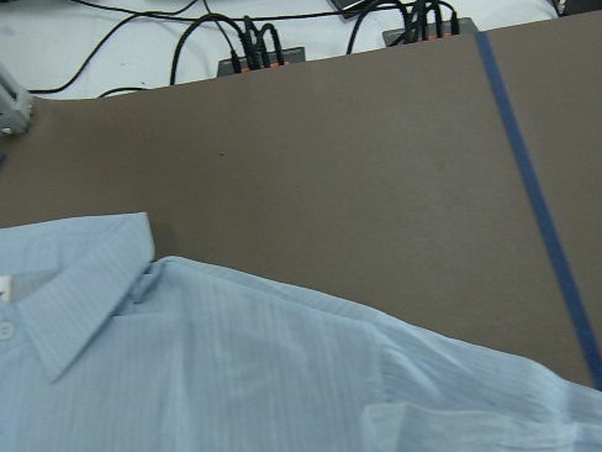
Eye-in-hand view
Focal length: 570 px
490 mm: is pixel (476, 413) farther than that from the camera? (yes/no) No.
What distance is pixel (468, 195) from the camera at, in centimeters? About 38.7 cm from the camera.
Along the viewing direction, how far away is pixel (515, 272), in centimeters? Looks like 35.5 cm.
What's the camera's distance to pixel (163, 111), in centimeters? Approximately 46.6 cm.
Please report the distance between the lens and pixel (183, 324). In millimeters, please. 373 mm.
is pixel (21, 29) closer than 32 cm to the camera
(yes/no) No.
